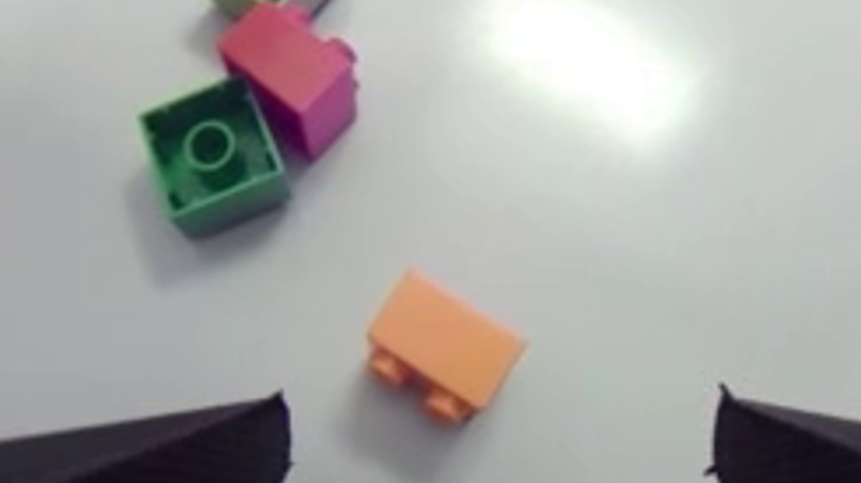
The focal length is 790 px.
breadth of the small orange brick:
3 cm
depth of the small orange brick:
17 cm
